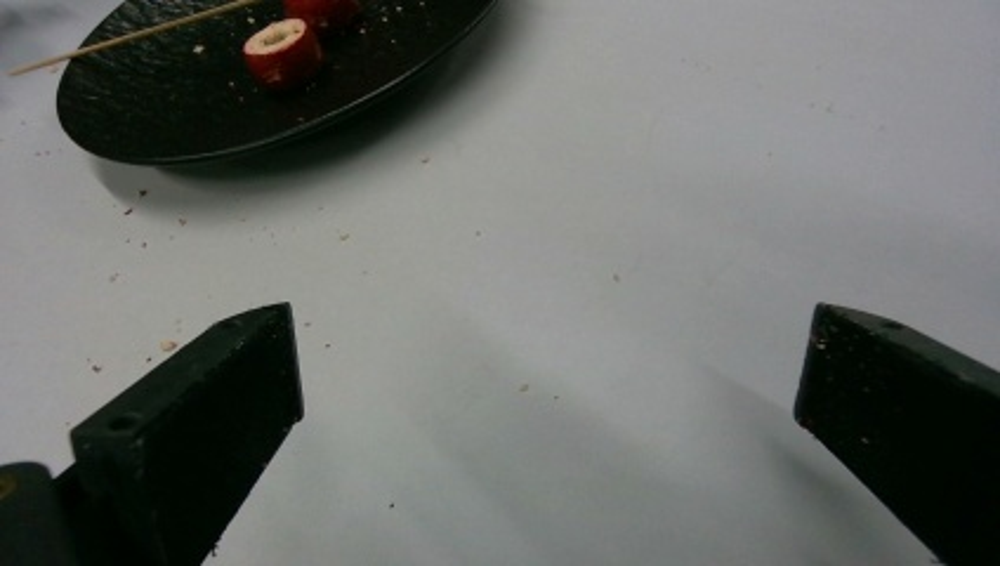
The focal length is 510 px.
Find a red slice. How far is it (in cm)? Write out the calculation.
Location: (284, 48)
Edge pixels: (253, 73), (316, 35)
Size in pixels = √((316 − 253)² + (73 − 35)²) = 74 px
True size ≈ 2.8 cm
Distance = focal length × true size / size in pixels = 510 × 2.8 / 74 = 19.3 cm
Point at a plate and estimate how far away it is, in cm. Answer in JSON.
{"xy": [178, 107], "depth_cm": 21.2}
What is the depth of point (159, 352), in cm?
15.3
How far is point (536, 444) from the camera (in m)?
0.115
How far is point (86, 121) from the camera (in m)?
0.202
